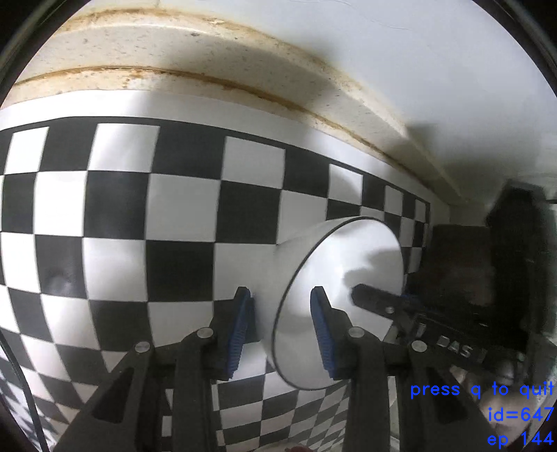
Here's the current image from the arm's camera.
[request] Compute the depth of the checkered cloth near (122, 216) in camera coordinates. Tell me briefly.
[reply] Somewhere near 97 millimeters.
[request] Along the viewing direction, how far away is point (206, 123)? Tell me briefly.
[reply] I'd say 112 millimeters.
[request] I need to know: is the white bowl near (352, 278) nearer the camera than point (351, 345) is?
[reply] no
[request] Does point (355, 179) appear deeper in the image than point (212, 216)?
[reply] yes
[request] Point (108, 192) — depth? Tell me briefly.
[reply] The depth is 90 millimeters.
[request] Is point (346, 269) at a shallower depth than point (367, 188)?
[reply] yes
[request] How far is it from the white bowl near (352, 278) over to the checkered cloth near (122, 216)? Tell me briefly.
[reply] Around 168 millimeters.
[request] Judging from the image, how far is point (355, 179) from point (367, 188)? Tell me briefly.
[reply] I'd say 19 millimeters.
